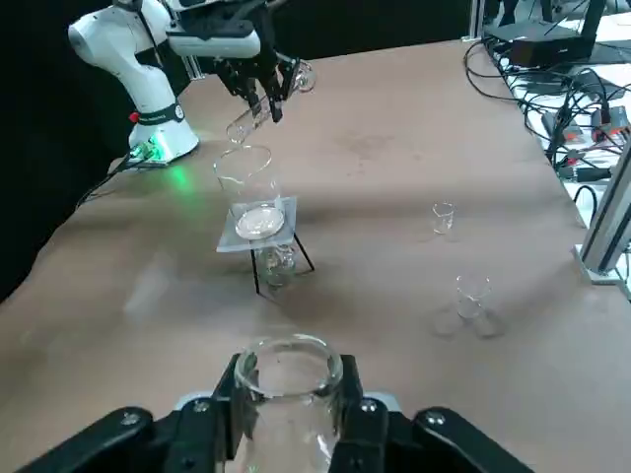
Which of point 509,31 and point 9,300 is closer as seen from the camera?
point 9,300

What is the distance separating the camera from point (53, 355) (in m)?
0.682

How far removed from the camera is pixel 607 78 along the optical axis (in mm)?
1044

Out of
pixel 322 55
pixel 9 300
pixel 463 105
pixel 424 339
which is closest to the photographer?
pixel 424 339

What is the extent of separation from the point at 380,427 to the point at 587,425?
51.2 cm

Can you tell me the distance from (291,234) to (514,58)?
99.7 centimetres

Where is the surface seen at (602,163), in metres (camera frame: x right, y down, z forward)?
(0.600, -0.158, 0.794)

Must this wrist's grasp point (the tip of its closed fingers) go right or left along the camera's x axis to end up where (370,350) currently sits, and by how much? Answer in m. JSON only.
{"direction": "right", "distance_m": 0.090}

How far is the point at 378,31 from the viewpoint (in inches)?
59.19

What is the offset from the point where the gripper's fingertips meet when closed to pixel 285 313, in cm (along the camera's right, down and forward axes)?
(-4.6, 7.7, 50.7)

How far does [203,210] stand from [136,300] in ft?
0.905

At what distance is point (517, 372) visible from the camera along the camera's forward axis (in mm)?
520

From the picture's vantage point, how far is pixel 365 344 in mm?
593

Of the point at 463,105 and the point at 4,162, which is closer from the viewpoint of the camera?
the point at 4,162

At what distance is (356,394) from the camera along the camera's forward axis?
11.4 centimetres

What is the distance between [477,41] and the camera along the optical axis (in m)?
1.423

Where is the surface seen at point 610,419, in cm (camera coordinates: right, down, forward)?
(35.7, 22.0, 46.1)

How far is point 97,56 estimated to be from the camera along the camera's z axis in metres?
0.878

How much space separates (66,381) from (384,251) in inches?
23.50

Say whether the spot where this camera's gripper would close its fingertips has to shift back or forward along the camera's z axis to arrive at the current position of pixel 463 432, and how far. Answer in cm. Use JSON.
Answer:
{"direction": "back", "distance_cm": 6.0}

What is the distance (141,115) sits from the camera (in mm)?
1066

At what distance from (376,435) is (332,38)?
5.540 ft

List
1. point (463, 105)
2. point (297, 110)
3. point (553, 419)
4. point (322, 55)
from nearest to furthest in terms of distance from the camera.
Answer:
point (553, 419)
point (463, 105)
point (297, 110)
point (322, 55)

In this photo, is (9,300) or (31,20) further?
(31,20)

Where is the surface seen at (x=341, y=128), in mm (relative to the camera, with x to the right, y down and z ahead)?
(72, -321, 1117)

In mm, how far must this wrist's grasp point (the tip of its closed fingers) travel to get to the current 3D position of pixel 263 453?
33

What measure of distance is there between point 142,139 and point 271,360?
112.3 cm
